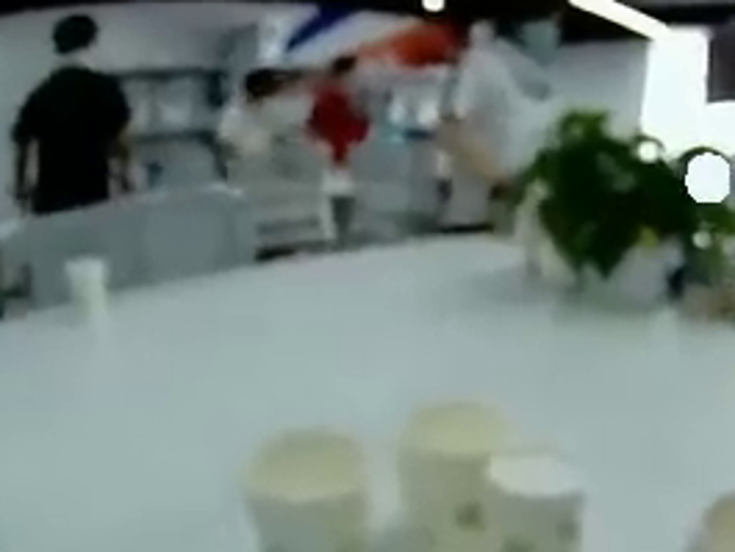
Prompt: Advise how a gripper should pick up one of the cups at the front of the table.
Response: Grip it gently around the sides and keep it level, so it isn't crushed and anything inside doesn't spill.

Prompt: What's the straight distance from the worktop seen at (67,414) over to point (178,459)?
Response: 0.18 metres

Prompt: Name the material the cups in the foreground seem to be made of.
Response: Paper, by the look of it

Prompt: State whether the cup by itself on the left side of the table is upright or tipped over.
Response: It is standing upright.

